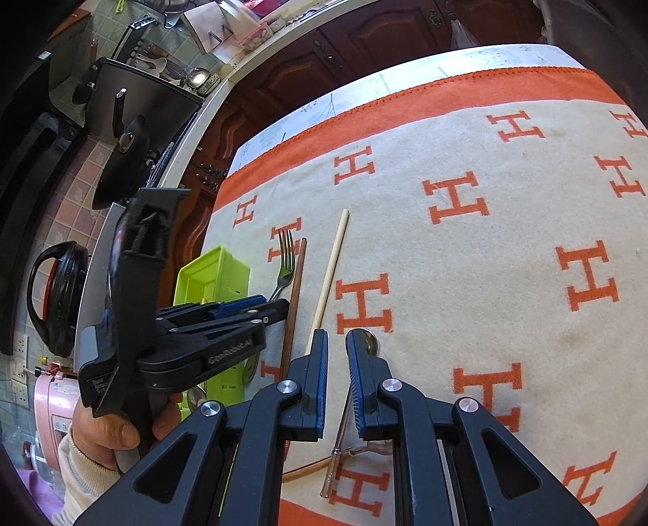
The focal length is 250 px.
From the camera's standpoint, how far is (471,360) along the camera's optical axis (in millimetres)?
135

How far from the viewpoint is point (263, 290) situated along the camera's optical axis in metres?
0.258

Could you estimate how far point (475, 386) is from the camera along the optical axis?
5.05 inches

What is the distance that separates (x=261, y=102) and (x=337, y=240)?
32.46 inches

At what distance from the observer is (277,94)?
686mm

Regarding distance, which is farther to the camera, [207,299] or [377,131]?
[207,299]

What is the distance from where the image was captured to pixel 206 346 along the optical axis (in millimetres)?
117

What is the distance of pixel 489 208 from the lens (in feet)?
0.509

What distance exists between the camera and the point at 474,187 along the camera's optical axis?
0.166 meters

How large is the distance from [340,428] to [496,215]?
0.196 m

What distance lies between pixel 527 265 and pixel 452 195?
0.266 ft

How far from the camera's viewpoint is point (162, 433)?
0.106m

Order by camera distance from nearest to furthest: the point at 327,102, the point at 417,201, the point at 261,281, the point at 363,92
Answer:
the point at 417,201, the point at 261,281, the point at 363,92, the point at 327,102

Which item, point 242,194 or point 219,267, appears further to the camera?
point 242,194

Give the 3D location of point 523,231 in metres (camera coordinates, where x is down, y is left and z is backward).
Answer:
(-0.033, -0.133, -0.137)

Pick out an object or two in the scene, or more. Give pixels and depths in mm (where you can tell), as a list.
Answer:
- thin stick (308, 471): 162 mm
- small spoon (367, 340)

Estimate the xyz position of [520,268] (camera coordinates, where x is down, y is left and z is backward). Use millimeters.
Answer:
(-7, -123, -133)

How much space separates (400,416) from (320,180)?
25.2 centimetres
